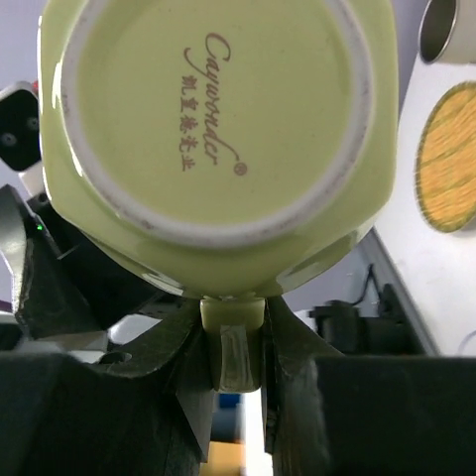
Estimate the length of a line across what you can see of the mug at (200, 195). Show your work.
Actual size ≈ 7.4 cm
Edges: (50, 195), (389, 195)
Size in pixels = 389 - 50 = 339 px
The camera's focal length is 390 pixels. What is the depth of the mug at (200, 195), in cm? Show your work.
Distance from the camera = focal length × actual size / size in pixels = 390 × 7.4 / 339 = 8.5 cm
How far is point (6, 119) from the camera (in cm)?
23.2
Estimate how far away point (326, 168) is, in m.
0.078
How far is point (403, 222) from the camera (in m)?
0.648
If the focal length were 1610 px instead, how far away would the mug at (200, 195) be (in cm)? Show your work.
Distance from the camera = focal length × actual size / size in pixels = 1610 × 7.4 / 339 = 35.1 cm
